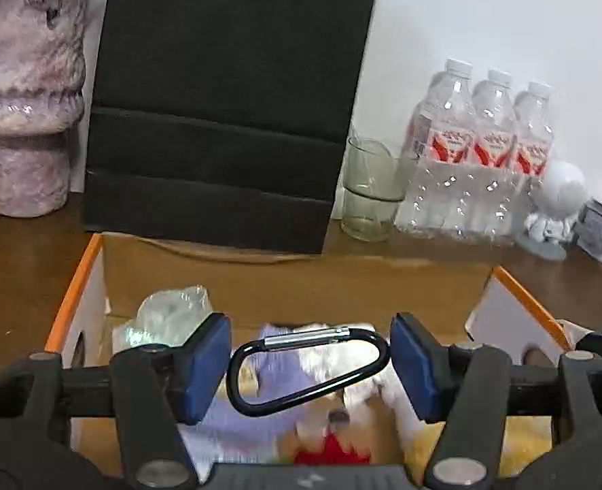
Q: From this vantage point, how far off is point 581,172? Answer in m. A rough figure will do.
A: 0.69 metres
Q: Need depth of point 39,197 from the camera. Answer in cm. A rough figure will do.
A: 49 centimetres
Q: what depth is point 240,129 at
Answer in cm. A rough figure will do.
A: 48 centimetres
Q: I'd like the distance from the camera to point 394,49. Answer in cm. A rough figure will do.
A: 58 centimetres
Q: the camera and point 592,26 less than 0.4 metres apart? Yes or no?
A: no
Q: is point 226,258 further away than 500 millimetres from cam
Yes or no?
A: no
